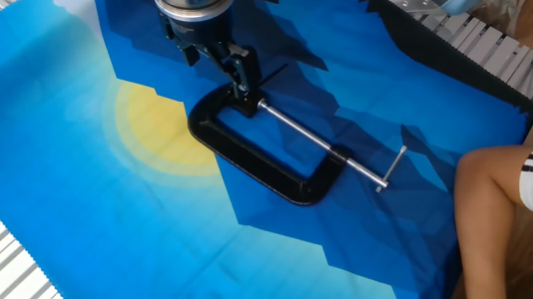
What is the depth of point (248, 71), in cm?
55.0
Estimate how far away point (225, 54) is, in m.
0.547
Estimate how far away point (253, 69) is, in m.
0.557
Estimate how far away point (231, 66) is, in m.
0.572
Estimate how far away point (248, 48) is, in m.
0.537
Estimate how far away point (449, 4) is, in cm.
87.8
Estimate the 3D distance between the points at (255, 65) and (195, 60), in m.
0.135
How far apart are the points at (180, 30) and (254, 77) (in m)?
0.109
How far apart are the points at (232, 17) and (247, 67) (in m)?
0.060
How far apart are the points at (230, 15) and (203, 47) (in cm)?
5.7
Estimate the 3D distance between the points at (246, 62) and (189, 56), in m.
0.133
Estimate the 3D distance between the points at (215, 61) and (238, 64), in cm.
4.0
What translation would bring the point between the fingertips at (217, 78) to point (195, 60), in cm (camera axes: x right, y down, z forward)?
-3.3, -2.6, 1.0
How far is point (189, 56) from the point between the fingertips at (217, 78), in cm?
4.8
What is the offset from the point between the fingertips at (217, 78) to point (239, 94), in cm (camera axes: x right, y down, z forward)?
3.5, 2.4, -3.0
